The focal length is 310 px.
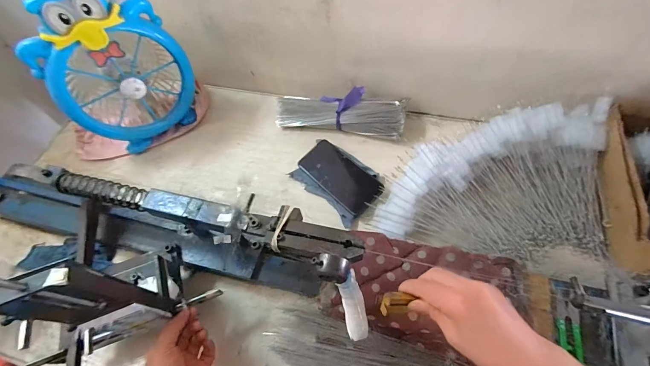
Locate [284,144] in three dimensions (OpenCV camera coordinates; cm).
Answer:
(-8.5, -8.1, 64.3)

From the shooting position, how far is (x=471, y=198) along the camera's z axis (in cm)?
50.4

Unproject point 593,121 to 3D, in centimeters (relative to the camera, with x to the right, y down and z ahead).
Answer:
(43.6, -10.0, 49.9)

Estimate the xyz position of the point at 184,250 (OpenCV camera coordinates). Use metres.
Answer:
(-0.221, 0.107, 0.484)

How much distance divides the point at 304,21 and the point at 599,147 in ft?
1.771

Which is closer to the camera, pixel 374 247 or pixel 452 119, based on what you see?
pixel 374 247

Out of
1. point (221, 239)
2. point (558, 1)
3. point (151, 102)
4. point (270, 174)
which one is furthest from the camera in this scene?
point (151, 102)

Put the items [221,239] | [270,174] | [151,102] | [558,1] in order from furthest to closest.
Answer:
[151,102]
[270,174]
[558,1]
[221,239]

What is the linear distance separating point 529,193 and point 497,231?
0.291ft

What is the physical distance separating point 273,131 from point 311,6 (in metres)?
0.252

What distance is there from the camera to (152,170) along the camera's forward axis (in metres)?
0.639

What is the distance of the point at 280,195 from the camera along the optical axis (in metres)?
0.582

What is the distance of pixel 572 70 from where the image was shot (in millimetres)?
529

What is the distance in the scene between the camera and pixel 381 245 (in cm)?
44.9

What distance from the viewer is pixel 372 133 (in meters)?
0.607

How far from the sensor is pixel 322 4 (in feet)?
1.688

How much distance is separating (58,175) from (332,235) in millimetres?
403

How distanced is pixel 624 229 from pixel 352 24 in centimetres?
52.2

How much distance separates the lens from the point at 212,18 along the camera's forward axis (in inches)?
23.27

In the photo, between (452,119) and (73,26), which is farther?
(452,119)

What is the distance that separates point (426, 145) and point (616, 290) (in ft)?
1.014

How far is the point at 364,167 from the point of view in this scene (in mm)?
582

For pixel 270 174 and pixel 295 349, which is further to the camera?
pixel 270 174
